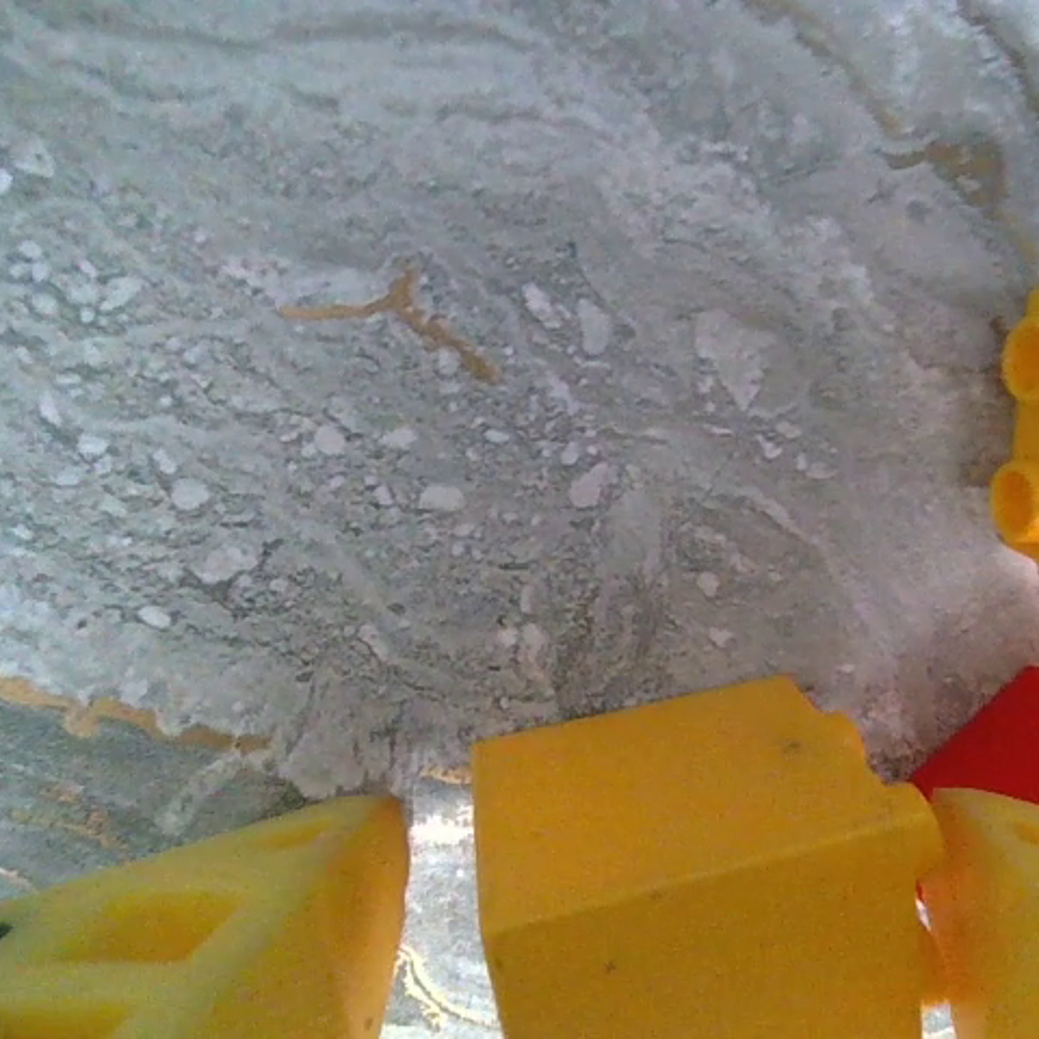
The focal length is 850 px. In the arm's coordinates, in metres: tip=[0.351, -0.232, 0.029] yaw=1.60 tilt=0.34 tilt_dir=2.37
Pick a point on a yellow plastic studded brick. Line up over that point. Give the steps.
Yellow plastic studded brick: pixel (682, 866)
Where the gripper would land: (661, 840)
Error right in the picture ≈ -0.003 m
Error up in the picture ≈ 0.009 m (measured in the arm's xy plane; from this camera angle, the point appears below the landing spot)
Picture right, in the arm's axes = (cos(yaw), sin(yaw)) = (cos(1.60), sin(1.60)) = (-0.029, 1.000)
Picture up, in the arm's axes = (-sin(yaw), cos(yaw)) = (-1.000, -0.029)
Move = error right * picture right + error up * picture up = -0.003 * (-0.029, 1.000) + 0.009 * (-1.000, -0.029) = (-0.009, -0.003) m
Target = tip + move = (0.351, -0.232) + (-0.009, -0.003) = (0.342, -0.235) m
Length of the move = sqrt((-0.009)^2 + (-0.003)^2) = 0.009 m
Lined up before moving (within 0.02 m)? 0.009 < 0.02, so yes
